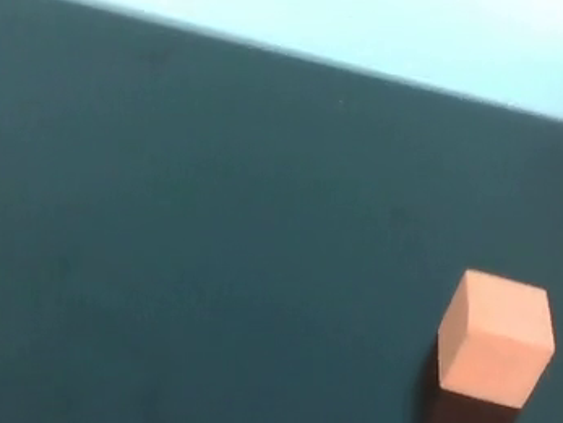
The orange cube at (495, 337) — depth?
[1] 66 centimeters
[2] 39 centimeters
2
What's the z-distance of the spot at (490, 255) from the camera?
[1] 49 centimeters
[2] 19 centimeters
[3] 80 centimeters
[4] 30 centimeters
1
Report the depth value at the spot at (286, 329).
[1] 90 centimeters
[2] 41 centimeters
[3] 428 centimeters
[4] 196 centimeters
2
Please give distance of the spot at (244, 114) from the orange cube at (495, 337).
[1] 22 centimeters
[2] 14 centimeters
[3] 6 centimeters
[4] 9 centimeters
1
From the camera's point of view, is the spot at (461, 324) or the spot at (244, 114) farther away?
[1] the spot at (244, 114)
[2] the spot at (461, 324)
1
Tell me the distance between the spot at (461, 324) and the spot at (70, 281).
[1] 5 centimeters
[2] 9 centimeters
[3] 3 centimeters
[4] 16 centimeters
4
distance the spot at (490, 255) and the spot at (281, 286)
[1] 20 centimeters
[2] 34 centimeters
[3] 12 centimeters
3
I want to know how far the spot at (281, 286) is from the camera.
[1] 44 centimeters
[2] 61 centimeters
1
